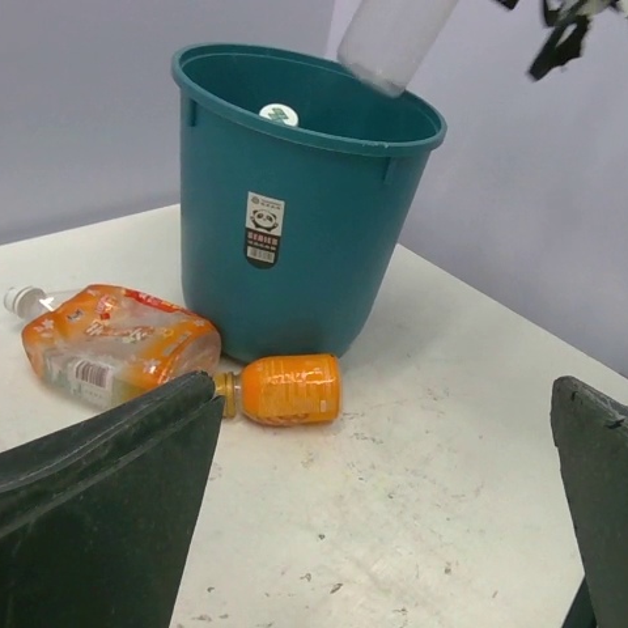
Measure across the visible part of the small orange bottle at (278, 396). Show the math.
Real size ≈ 6.1 cm
Endpoints: (277, 357), (279, 424)
Apparent size = √((279 − 277)² + (424 − 357)²) = 67 px
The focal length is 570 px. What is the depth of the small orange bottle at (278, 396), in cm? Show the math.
Depth = focal length × real size ÷ apparent size = 570 × 6.1 ÷ 67 = 51.9 cm
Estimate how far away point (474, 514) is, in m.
0.523
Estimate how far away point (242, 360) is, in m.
0.578
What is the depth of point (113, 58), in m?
0.641
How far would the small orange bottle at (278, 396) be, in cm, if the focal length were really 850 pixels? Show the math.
Depth = focal length × real size ÷ apparent size = 850 × 6.1 ÷ 67 = 77.4 cm
